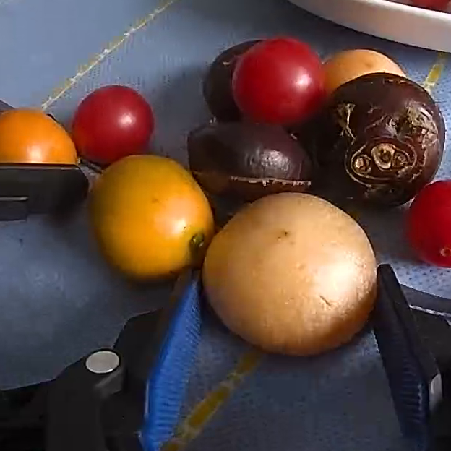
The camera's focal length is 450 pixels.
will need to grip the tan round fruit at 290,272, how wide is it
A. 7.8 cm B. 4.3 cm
B
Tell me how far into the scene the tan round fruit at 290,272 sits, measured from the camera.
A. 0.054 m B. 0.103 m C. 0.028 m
B
